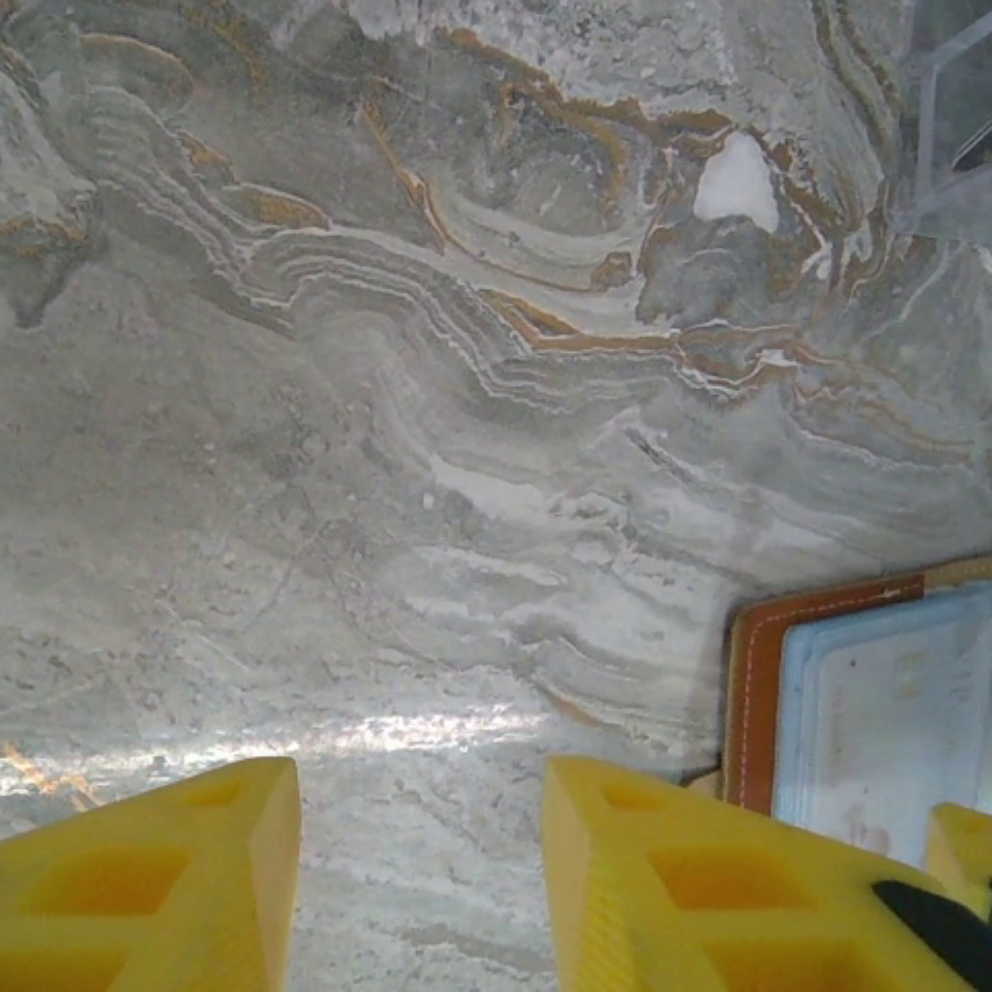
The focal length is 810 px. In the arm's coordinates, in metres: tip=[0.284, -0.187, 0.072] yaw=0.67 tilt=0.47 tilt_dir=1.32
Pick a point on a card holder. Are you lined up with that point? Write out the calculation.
Card holder: pixel (751, 683)
Going straight down, the gripper lands at: (297, 639)
Gap right in the picture: about 0.102 m
Gap up in the picture: about -0.022 m
Picture right, in the arm's axes = (cos(yaw), sin(yaw)) = (cos(0.67), sin(0.67)) = (0.784, 0.621)
Picture up, in the arm's axes = (-sin(yaw), cos(yaw)) = (-0.621, 0.784)
Move = gap right * picture right + gap up * picture up = 0.102 * (0.784, 0.621) + (-0.022) * (-0.621, 0.784) = (0.094, 0.046) m
Goal = tip + move = (0.284, -0.187) + (0.094, 0.046) = (0.378, -0.141) m
Distance to move = sqrt(0.094^2 + 0.046^2) = 0.105 m
Lined up (within 0.02 m)? 0.105 >= 0.02, so no
